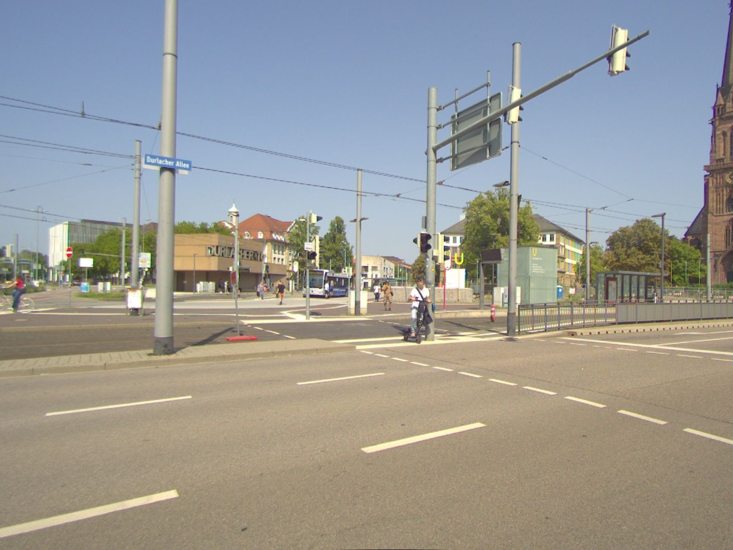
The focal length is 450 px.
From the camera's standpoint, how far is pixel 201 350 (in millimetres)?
9291

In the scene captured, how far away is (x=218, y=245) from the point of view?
61389mm

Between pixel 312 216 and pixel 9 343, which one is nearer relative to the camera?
pixel 9 343

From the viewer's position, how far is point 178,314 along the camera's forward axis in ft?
63.9

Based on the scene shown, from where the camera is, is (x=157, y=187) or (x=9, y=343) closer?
(x=157, y=187)

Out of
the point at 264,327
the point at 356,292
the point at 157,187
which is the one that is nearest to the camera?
the point at 157,187

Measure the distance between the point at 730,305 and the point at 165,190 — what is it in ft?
88.8

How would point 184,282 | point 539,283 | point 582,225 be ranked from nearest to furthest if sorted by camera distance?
point 539,283, point 582,225, point 184,282

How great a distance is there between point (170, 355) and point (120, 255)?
40.1 metres

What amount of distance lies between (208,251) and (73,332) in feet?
160

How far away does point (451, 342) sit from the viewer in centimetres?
1144

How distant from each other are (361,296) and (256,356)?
15107mm

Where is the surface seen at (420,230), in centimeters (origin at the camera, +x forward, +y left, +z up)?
(1265, -153, 120)

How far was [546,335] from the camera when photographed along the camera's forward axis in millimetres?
13120

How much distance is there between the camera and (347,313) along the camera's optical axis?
2203cm

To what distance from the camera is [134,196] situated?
21.4 m

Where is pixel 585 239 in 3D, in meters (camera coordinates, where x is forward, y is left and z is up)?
(33.37, -16.67, 2.58)

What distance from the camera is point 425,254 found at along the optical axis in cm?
1285

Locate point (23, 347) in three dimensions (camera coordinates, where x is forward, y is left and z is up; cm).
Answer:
(1069, 772, -158)

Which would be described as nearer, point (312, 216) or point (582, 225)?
point (312, 216)

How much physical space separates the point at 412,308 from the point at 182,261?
55.9 metres

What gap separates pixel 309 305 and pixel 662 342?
18.3 meters

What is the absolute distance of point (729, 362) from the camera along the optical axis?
795 centimetres
